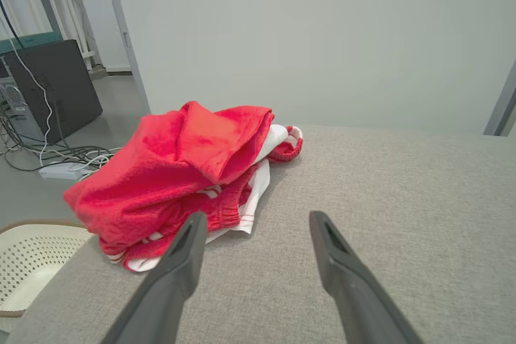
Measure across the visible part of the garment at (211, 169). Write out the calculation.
True span ~ 24.6 cm
Edges: (78, 218), (302, 136)
Span in pixels = sqrt((302 - 78)**2 + (218 - 136)**2) = 239 px
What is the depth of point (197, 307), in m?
0.19
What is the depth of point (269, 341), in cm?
16.7
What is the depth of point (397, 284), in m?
0.19
